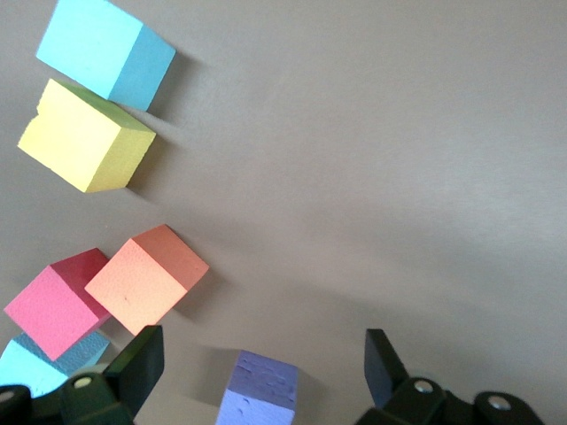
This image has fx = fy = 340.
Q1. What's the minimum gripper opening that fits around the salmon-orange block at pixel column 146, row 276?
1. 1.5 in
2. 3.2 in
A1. 2.

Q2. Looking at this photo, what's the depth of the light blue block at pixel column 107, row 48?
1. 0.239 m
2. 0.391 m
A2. 1.

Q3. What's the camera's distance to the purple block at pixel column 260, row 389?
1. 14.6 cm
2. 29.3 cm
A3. 2.

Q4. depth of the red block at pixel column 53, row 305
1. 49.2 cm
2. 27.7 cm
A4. 2.

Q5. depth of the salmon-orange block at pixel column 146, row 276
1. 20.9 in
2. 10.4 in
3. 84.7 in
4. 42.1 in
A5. 2.

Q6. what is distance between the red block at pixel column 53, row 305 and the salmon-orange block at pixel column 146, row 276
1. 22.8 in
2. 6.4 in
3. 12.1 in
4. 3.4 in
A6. 4.

